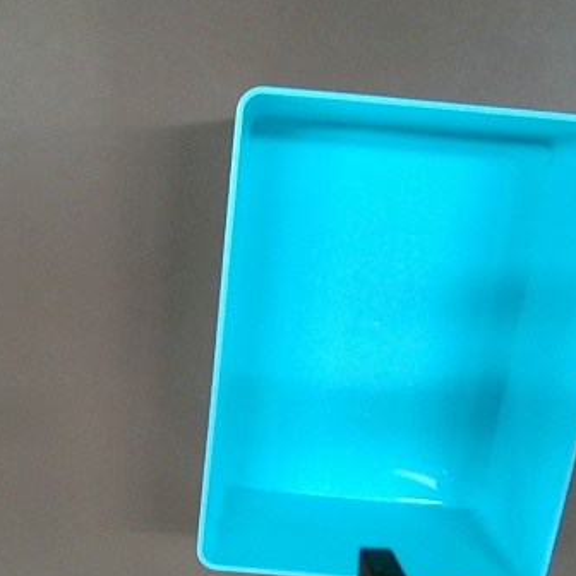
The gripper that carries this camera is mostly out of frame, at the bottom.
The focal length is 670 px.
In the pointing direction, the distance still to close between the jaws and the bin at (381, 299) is 29.6 cm.
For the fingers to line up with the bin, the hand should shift 12.9 cm to the right.
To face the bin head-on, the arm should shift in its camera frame up.
